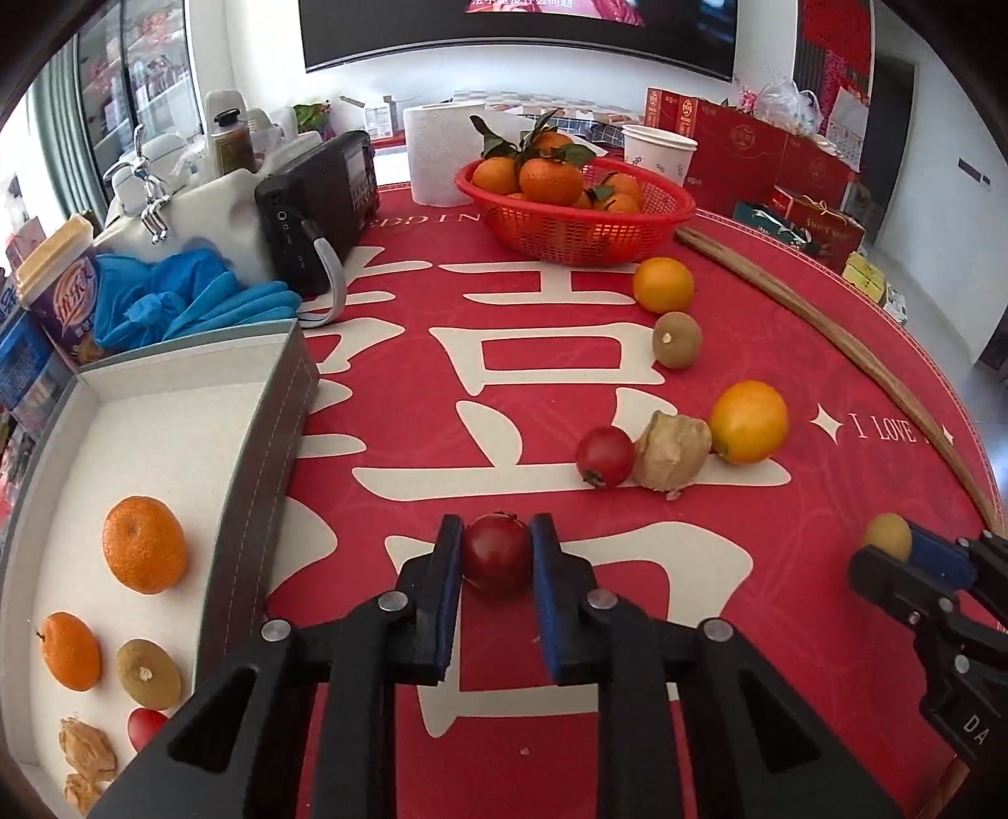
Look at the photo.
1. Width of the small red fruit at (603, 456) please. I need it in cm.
Approx. 2 cm
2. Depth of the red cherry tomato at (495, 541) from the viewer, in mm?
Approx. 106 mm
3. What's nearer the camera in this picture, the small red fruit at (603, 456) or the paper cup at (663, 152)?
The small red fruit
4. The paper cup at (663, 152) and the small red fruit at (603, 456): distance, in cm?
Approx. 29 cm
